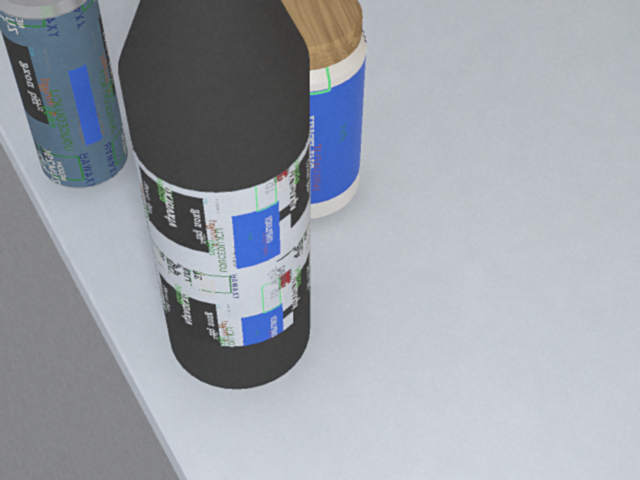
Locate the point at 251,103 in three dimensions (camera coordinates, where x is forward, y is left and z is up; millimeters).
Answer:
(372, 25, 51)

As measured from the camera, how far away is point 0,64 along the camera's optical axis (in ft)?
2.220

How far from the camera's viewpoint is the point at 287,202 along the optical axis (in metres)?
0.423

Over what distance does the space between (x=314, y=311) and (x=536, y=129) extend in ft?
0.662

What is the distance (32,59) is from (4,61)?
0.558ft

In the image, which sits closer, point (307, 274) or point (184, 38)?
point (184, 38)

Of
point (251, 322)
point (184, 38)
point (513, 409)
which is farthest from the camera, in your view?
point (513, 409)

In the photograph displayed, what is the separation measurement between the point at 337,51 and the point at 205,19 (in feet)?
0.499

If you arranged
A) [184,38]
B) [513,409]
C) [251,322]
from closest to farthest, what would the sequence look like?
[184,38]
[251,322]
[513,409]

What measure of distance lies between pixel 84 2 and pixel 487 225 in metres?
0.258

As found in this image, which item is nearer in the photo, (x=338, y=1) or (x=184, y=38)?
(x=184, y=38)

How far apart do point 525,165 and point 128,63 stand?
0.312 metres

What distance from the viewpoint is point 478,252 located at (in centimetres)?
57.4

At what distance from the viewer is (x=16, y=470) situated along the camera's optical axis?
1.374 m

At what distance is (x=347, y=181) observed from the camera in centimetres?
57.5

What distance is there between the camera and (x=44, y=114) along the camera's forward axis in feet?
1.818

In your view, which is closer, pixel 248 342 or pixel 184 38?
pixel 184 38

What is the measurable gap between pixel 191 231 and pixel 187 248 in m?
0.013

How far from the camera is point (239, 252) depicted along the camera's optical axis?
0.430 metres

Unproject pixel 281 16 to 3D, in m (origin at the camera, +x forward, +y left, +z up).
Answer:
(0.376, 0.014, 0.084)

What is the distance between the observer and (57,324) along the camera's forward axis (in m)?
1.530

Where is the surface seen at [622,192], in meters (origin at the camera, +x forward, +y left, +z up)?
(0.605, -0.183, 0.029)

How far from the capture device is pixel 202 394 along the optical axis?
513 mm
